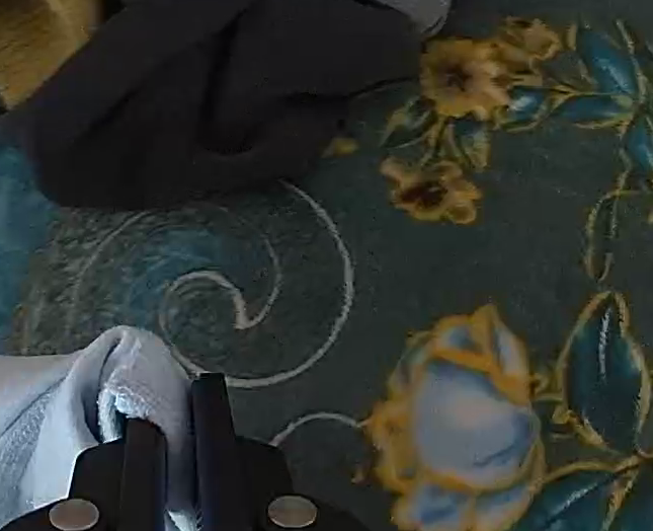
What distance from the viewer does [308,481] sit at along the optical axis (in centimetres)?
23.2

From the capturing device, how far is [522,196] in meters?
0.253

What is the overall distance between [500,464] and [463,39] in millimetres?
187

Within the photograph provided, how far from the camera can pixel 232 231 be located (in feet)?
0.868

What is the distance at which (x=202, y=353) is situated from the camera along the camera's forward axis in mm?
251

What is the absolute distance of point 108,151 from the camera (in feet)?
0.796

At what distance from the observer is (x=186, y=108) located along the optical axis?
24.1 centimetres

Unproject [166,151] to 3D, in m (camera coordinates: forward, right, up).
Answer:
(0.244, -0.064, 0.047)

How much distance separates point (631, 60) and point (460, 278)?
0.453ft

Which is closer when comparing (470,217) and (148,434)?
(148,434)

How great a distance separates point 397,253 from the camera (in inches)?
10.00

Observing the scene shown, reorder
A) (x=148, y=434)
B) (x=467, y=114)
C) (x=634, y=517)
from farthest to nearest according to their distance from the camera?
(x=467, y=114), (x=634, y=517), (x=148, y=434)

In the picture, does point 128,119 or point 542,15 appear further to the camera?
point 542,15

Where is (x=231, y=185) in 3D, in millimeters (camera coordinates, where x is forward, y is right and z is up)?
(253, -39, 33)

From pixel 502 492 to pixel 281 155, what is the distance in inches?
6.28

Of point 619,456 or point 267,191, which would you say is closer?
point 619,456

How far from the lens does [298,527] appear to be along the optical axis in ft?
0.259

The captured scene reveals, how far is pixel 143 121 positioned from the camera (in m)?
0.239

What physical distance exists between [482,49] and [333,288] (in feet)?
0.434

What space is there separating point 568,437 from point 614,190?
0.338 feet

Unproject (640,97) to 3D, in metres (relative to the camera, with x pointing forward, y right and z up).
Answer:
(0.256, 0.151, 0.073)

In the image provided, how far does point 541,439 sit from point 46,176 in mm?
232

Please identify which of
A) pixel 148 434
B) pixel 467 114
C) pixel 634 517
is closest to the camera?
pixel 148 434
